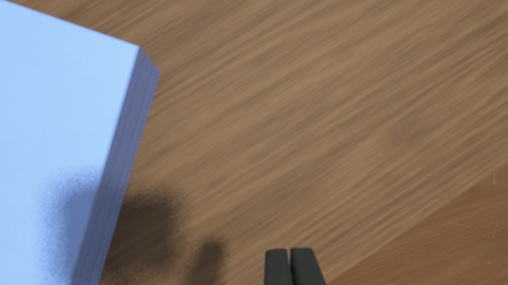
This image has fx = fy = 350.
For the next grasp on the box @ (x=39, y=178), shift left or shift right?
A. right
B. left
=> B.
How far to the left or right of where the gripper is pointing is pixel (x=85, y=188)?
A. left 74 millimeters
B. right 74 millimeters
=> A.
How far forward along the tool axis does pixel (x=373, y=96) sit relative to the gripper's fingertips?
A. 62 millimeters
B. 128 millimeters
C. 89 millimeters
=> B.
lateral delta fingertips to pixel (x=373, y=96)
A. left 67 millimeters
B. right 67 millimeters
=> B.
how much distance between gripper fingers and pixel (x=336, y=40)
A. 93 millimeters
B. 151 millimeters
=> B.
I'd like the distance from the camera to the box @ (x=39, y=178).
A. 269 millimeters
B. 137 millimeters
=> B.
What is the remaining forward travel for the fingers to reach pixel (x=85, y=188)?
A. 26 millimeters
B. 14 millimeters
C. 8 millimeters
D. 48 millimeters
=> D.
